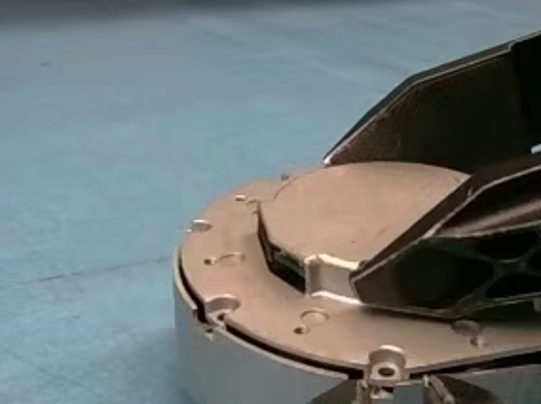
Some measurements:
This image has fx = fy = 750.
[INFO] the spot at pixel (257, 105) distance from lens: 36.4 cm
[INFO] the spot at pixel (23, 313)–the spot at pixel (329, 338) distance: 9.5 cm
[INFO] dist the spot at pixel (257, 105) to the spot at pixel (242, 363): 24.3 cm
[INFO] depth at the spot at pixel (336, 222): 15.0 cm
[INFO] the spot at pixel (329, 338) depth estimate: 12.8 cm
